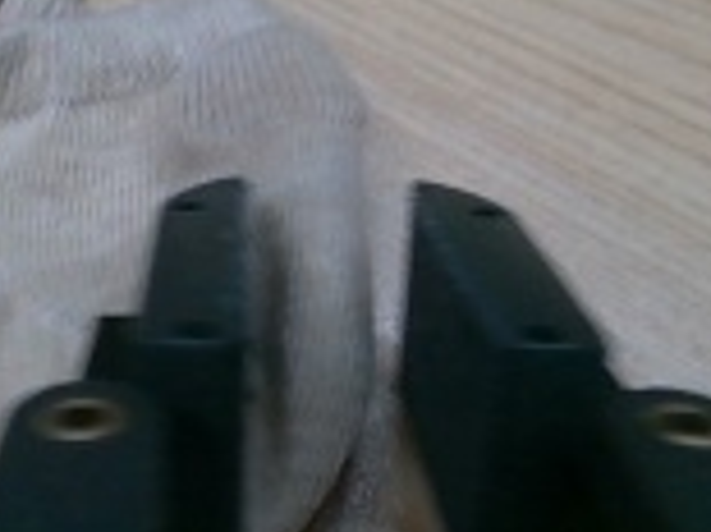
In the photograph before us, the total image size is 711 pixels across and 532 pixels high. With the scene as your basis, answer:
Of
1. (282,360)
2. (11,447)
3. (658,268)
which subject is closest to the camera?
(11,447)

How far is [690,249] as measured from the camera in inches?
4.93

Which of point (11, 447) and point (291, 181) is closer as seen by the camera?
point (11, 447)

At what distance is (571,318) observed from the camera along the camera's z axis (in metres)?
0.08

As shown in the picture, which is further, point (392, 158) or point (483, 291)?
point (392, 158)

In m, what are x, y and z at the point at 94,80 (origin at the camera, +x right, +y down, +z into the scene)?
(-0.030, -0.021, 0.111)

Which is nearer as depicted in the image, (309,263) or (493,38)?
(309,263)

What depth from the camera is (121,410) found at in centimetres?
6.8

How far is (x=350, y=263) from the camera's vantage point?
0.324 ft

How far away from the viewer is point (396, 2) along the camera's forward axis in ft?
0.46

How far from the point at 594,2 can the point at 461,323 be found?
80 mm

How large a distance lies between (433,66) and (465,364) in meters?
0.07

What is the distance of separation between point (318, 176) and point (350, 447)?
0.090ft

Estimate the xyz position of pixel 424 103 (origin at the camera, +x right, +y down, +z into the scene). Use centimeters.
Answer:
(0.9, -2.2, 13.3)

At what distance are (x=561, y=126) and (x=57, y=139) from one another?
0.213 feet

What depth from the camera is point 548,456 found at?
0.08 m

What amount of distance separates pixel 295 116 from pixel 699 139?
0.06 meters

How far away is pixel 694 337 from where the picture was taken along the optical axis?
0.12 meters

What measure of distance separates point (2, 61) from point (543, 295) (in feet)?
0.22

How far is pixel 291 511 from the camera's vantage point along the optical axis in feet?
0.33

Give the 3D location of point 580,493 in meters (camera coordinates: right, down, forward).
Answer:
(0.016, 0.016, 0.075)

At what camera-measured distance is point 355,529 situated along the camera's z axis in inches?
4.06

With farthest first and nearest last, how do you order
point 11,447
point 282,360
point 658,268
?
point 658,268
point 282,360
point 11,447
